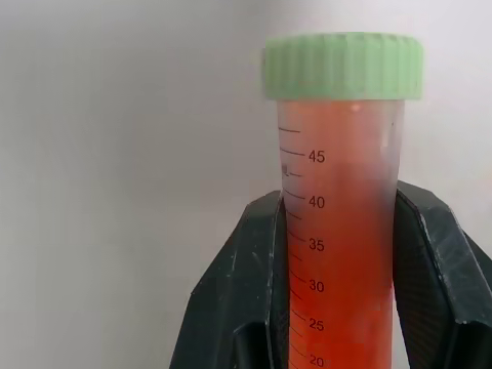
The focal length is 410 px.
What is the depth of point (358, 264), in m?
0.08
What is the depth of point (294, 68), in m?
0.07
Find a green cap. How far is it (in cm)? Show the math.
Position in the image: (331, 66)
Opposite edges: (343, 33), (343, 98)
Size in pixels = 98 - 33 = 65 px
Real size ~ 1.1 cm
Depth = focal length * real size / size in pixels = 410 * 1.1 / 65 = 6.9 cm
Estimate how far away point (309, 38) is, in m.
0.07
